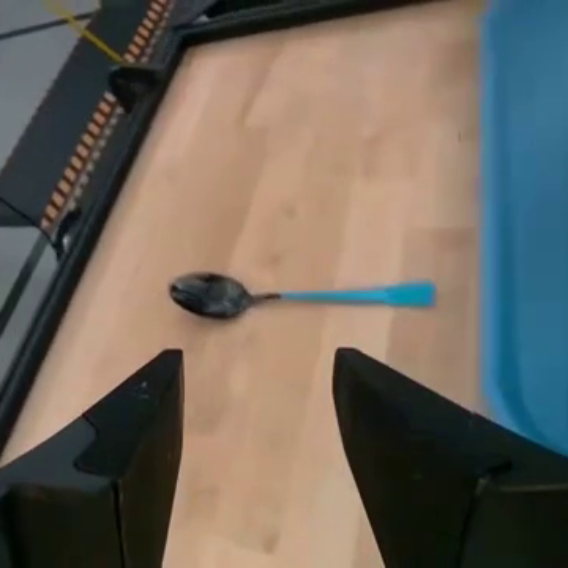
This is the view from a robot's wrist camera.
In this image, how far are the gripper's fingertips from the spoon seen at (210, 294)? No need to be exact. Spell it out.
thirty centimetres
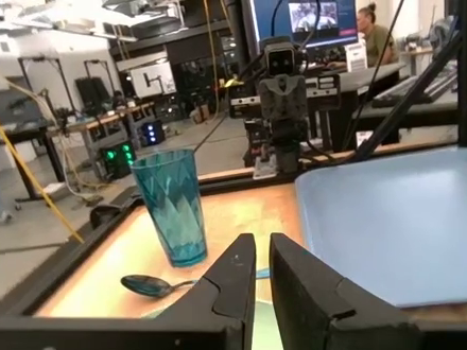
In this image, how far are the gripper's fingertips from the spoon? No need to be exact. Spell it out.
thirty-six centimetres
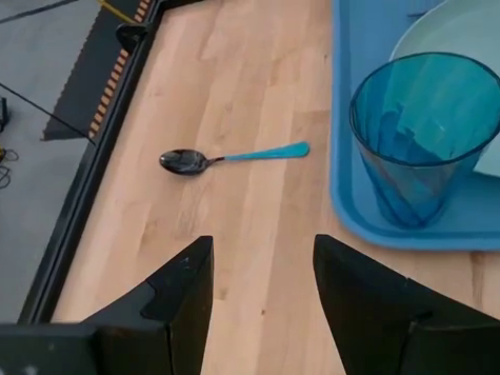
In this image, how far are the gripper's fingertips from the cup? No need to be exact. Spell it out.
twenty-three centimetres
